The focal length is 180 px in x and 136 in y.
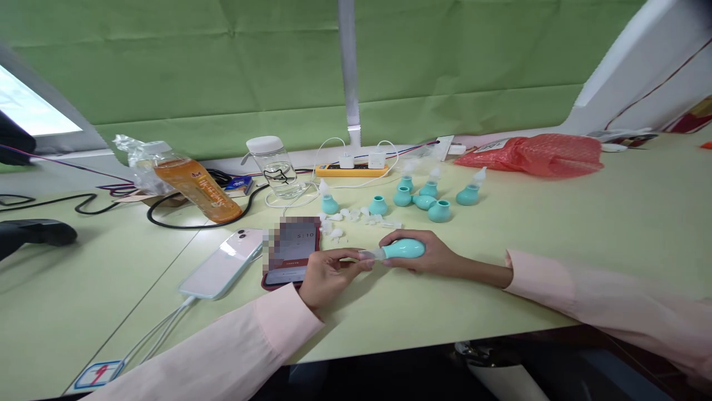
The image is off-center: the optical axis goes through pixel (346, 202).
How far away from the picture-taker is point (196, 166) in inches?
12.17

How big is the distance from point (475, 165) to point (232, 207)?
2.157 ft

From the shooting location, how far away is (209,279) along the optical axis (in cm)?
26.5

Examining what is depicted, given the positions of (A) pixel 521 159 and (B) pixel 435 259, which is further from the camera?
(A) pixel 521 159

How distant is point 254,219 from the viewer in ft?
1.268

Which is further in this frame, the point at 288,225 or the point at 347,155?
the point at 347,155

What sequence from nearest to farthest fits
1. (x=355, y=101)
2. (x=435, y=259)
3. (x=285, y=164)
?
(x=435, y=259), (x=285, y=164), (x=355, y=101)

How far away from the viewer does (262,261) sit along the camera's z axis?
28.4 cm

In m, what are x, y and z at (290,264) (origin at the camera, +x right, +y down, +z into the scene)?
(-0.086, 0.128, 0.273)

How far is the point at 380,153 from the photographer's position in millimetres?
471

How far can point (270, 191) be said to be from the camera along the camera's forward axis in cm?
48.6

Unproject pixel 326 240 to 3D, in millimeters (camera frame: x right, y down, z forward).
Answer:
(-35, 94, 320)

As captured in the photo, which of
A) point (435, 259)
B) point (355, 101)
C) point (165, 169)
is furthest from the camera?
point (355, 101)

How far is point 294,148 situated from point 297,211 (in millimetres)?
306

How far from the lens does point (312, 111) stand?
504mm

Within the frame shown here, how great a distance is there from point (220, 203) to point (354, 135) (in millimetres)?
458

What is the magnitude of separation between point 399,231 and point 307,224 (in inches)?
7.02

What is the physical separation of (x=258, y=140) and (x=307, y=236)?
0.264 metres

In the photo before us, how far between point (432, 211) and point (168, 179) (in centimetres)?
45.9

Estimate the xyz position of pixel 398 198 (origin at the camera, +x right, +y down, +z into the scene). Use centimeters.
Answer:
(11.2, -0.7, 38.0)

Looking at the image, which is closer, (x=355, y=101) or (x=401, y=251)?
(x=401, y=251)

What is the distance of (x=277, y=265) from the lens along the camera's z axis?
10.72 inches

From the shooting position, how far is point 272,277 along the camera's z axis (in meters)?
0.256
